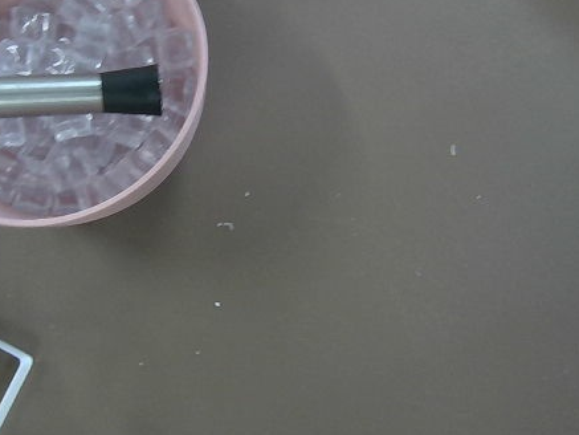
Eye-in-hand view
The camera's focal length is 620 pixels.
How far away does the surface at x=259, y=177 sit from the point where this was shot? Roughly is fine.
Roughly 436 mm
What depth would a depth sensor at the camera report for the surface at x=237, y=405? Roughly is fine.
Roughly 402 mm
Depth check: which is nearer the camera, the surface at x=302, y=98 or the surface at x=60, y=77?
The surface at x=60, y=77
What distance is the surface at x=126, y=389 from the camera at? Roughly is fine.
Roughly 406 mm
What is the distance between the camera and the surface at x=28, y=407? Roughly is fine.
Roughly 404 mm
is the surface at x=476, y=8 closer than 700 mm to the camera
Yes
